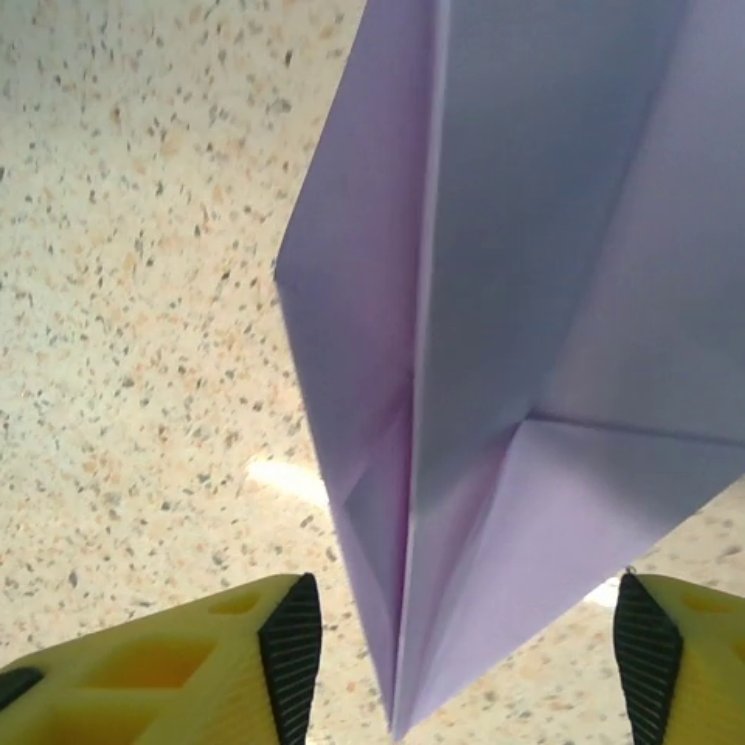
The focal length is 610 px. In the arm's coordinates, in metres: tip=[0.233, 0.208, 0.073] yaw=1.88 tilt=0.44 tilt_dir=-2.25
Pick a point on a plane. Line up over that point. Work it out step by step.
Plane: pixel (534, 311)
Going straight down, the gripper lands at: (523, 502)
Error right in the picture: about 0.003 m
Error up in the picture: about 0.045 m
Picture right, in the arm's axes = (cos(yaw), sin(yaw)) = (cos(1.88), sin(1.88)) = (-0.304, 0.953)
Picture up, in the arm's axes = (-sin(yaw), cos(yaw)) = (-0.953, -0.304)
Move = error right * picture right + error up * picture up = 0.003 * (-0.304, 0.953) + 0.045 * (-0.953, -0.304) = (-0.044, -0.011) m
Goal = tip + move = (0.233, 0.208) + (-0.044, -0.011) = (0.189, 0.197) m
Length of the move = sqrt((-0.044)^2 + (-0.011)^2) = 0.045 m
Lined up before moving (within 0.02 m)? 0.045 >= 0.02, so no
